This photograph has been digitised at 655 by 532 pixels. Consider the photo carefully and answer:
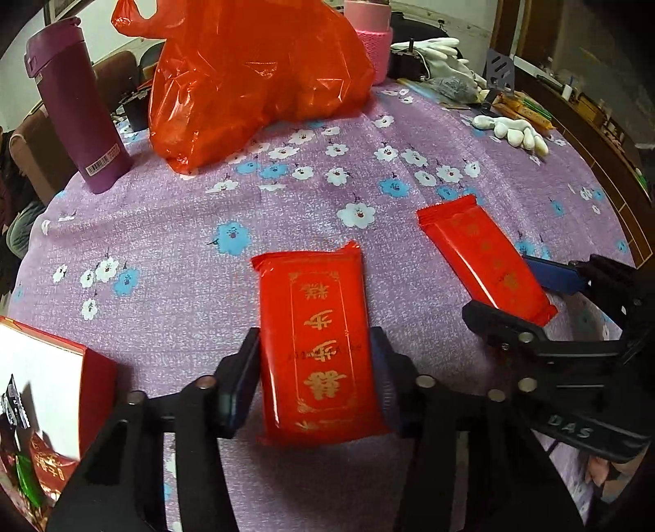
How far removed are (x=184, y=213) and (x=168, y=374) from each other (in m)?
0.107

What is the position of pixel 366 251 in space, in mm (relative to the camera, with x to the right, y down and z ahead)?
(32, -11, 153)

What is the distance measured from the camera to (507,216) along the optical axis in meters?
0.162

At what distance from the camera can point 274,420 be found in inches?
3.69

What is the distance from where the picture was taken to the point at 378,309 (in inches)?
5.27

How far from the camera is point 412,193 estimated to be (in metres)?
0.176

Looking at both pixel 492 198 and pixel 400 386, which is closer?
pixel 400 386

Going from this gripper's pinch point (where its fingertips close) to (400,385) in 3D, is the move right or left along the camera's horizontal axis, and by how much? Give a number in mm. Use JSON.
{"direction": "right", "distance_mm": 30}

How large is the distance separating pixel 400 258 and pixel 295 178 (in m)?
0.101

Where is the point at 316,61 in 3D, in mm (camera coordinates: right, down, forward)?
(2, -203, 187)

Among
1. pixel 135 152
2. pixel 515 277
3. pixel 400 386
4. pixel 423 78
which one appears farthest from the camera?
pixel 423 78

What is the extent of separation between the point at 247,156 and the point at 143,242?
11.7 centimetres

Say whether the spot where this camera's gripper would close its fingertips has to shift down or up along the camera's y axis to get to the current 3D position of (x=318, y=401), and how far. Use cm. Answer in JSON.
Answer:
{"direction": "down", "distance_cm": 2.2}

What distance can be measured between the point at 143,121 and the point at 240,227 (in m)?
0.290

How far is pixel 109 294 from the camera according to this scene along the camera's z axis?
0.448 feet

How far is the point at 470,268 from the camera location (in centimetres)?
13.2

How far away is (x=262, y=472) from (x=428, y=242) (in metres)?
0.167

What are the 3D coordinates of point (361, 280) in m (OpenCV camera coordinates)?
(0.024, 0.007, 0.130)

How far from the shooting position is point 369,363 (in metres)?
0.106

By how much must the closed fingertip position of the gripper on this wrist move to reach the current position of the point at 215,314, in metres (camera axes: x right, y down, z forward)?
(-0.055, -0.009, 0.002)

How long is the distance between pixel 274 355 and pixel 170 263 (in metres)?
0.099

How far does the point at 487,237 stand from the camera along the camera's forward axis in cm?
14.1

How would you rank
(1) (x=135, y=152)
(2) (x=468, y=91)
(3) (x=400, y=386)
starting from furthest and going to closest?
(2) (x=468, y=91) > (1) (x=135, y=152) > (3) (x=400, y=386)

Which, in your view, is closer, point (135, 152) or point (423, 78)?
point (135, 152)

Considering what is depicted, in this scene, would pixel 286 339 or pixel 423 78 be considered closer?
pixel 286 339

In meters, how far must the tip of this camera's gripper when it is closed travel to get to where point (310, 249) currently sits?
0.052

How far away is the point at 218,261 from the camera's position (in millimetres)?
150
